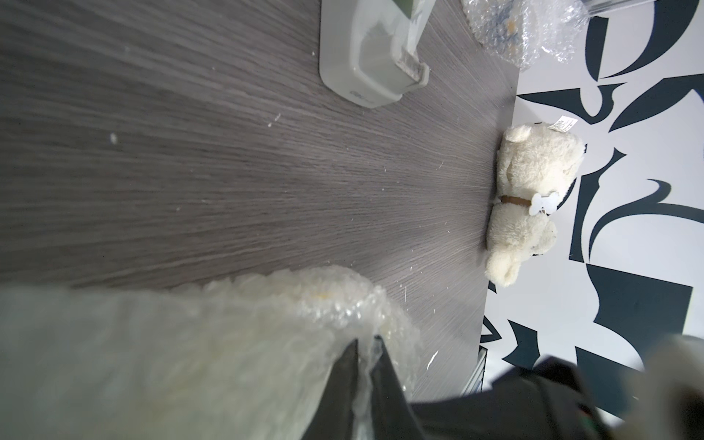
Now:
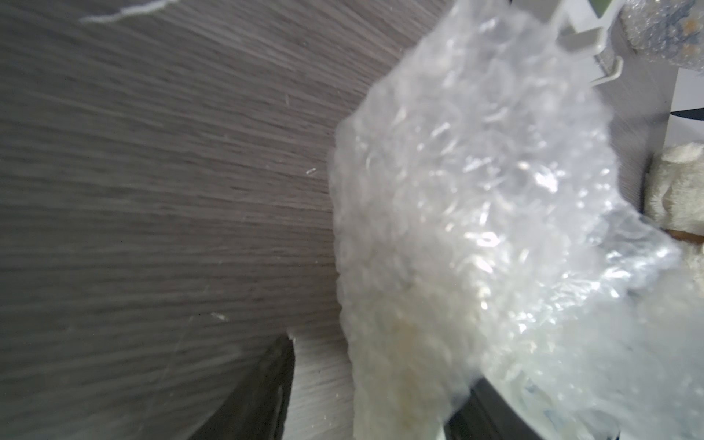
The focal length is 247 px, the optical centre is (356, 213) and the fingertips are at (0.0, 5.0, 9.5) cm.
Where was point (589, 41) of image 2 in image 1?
[385, 49]
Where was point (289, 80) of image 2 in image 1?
out of view
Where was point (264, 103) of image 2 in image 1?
out of view
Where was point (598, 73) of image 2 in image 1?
[407, 80]
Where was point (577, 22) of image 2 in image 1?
[388, 23]
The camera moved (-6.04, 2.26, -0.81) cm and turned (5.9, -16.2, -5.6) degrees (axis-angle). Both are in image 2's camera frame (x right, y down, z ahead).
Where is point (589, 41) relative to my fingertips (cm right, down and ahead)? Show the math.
In image 1: (385, 49)
Lens distortion: small
Without the rotation = (385, 49) rotated by (-5.9, 16.2, 5.6) degrees = (472, 79)
Shift in x = 472 − 589 = -117 px
Pixels from centre = 472 − 356 = 116 px
Depth = (focal length × move right − pixels from centre × move ahead) ÷ shift = (247 × (-6.04) − 116 × (-0.81)) ÷ (-117) = (-1491.88 − (-93.96)) ÷ (-117) = -1397.92 ÷ (-117) = 11.9 cm
Right of the camera ≈ 11.3 cm
Down from the camera ≈ -7.7 cm
Offset = (right, down, depth) − fingertips = (11.3, -7.7, 11.9) − (0.0, 5.0, 9.5) = (11.3, -12.7, 2.4) cm
Between the fingers? no
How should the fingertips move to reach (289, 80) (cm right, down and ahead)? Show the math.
In image 1: out of view, so can't triangulate
Depth by eye ≈ 8.4 cm
Right of the camera ≈ -2.3 cm
Down from the camera ≈ -4.3 cm
Offset = (right, down, depth) − fingertips = (-2.3, -4.3, 8.4) − (0.0, 5.0, 9.5) = (-2.3, -9.3, -1.1) cm
Between the fingers? no
